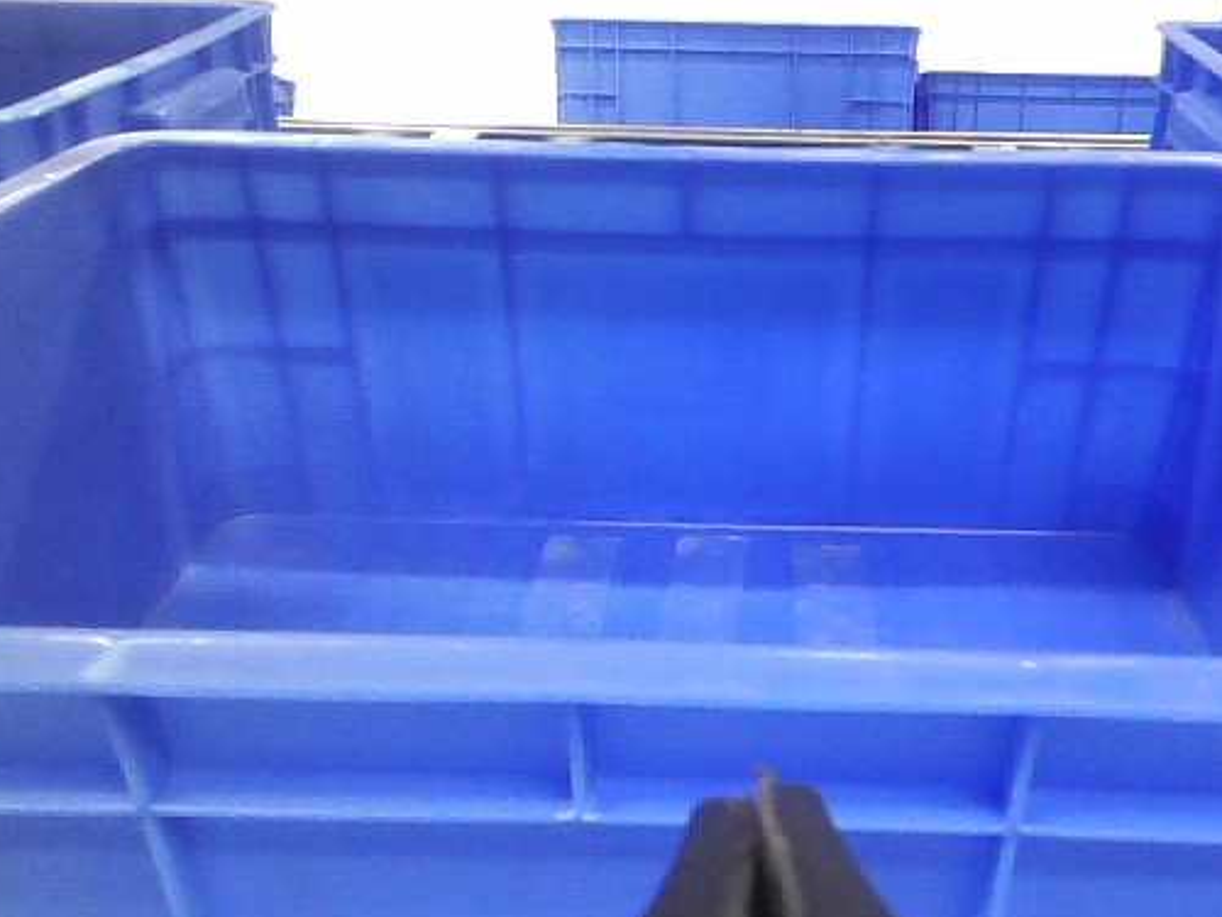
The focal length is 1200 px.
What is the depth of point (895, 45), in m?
1.40
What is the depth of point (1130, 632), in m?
0.47
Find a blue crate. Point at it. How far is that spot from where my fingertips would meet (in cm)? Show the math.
Where the fingertips would meet: pixel (766, 884), depth ≈ 11.7 cm
Blue crate: pixel (626, 69), depth ≈ 141.7 cm
Ahead = object depth - fingertip depth = 141.7 - 11.7 = 130.0 cm
Right of the fingertips ≈ -13.0 cm
Down from the fingertips ≈ -59.9 cm
Distance = √(ahead² + right² + down²) = √(130.0² + (-13.0)² + (-59.9)²) = 143.7 cm
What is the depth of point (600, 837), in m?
0.19
